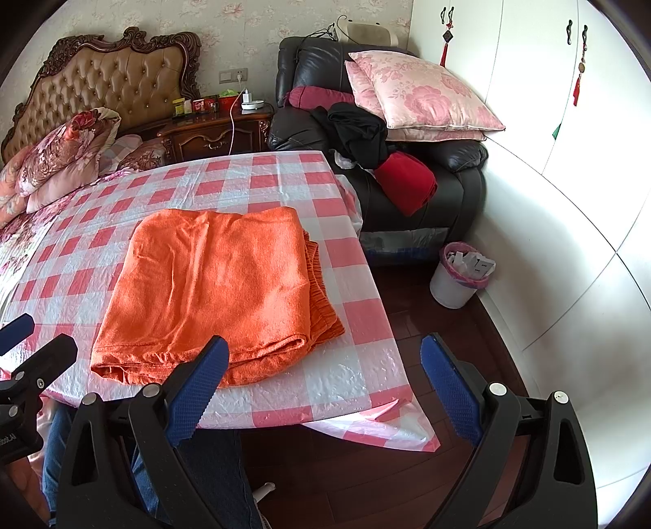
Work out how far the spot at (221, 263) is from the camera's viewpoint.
about 28.0 cm
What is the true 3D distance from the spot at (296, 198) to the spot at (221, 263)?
about 20.5 cm
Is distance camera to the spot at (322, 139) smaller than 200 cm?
yes
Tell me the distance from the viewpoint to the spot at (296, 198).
about 43.1 cm
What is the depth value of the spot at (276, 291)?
about 25.4 cm
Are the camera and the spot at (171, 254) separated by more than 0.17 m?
yes
